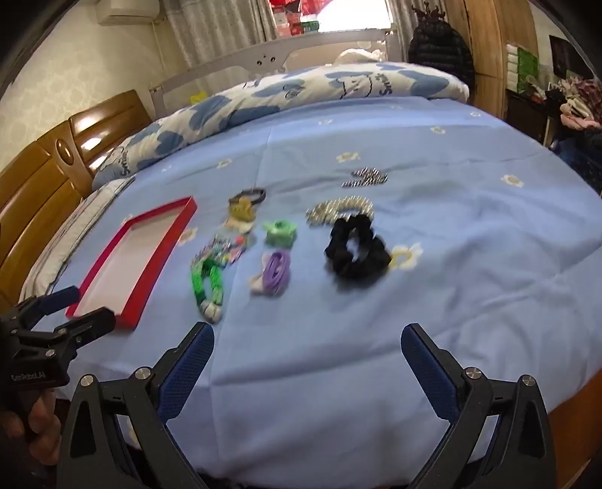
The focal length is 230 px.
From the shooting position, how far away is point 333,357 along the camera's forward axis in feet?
0.57

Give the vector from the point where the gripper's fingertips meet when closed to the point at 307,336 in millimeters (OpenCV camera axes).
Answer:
(0, 32, 66)

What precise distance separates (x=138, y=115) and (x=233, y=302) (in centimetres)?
191.1

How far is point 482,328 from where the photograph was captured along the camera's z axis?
166 millimetres

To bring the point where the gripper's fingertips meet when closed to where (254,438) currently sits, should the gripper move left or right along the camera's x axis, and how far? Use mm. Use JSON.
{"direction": "left", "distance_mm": 38}

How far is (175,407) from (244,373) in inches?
4.44

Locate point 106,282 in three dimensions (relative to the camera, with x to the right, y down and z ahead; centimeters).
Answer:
(-37.5, 4.5, 31.5)

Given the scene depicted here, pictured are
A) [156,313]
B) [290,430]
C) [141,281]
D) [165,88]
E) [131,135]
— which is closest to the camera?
[290,430]

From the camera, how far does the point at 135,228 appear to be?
1.486ft

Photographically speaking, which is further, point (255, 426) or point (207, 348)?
point (255, 426)

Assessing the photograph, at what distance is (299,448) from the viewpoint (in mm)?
119

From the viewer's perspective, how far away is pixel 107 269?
1.161ft

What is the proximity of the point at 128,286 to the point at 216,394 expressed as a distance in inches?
10.35

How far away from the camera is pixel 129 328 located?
0.729 feet

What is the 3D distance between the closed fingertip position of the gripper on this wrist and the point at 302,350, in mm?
69

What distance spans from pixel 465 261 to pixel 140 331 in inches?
15.58

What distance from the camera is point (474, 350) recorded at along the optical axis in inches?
6.04

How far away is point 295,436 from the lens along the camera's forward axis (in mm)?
127

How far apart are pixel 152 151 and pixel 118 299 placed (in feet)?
3.36

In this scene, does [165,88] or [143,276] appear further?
[165,88]

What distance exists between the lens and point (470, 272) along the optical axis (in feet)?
0.70

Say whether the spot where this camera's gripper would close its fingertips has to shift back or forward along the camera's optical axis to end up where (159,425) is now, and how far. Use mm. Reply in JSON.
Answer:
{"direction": "back", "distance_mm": 88}

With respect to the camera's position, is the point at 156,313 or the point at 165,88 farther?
the point at 165,88

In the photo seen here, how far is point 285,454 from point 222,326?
0.14 meters

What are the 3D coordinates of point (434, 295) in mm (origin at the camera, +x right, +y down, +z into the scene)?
(124, 36, 197)

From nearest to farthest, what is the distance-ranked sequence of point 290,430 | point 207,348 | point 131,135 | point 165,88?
point 207,348 → point 290,430 → point 131,135 → point 165,88

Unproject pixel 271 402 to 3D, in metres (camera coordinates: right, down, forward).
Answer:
(-0.026, 0.108, 0.149)
